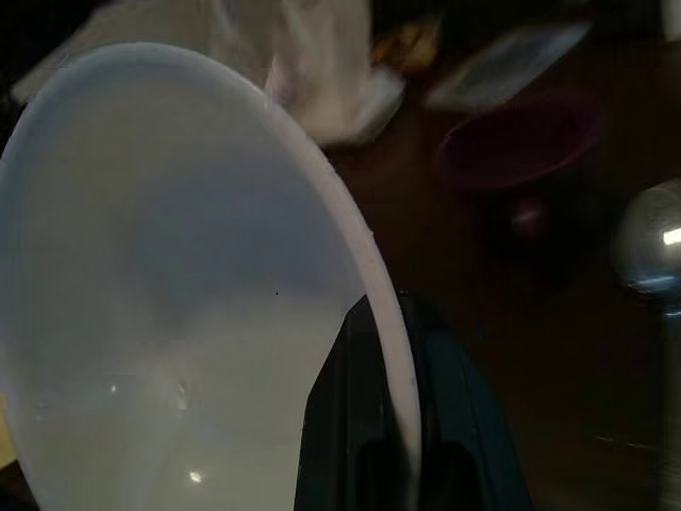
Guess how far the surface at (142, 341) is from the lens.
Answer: around 14.9 cm
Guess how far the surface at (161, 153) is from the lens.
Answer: around 10.8 cm
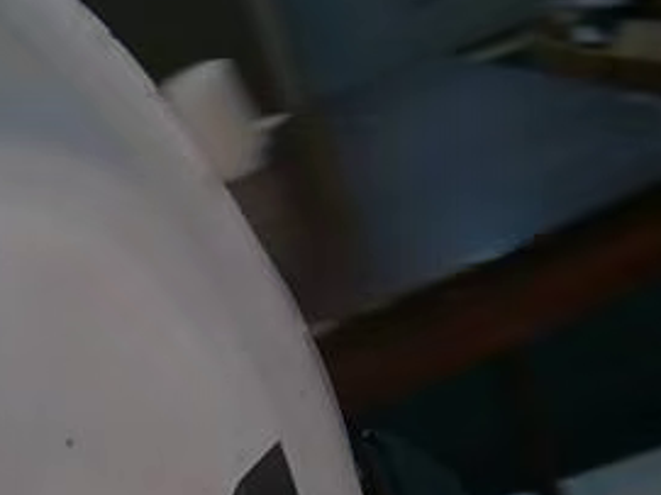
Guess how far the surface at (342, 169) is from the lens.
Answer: around 88.5 cm
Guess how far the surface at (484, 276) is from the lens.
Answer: around 59.9 cm
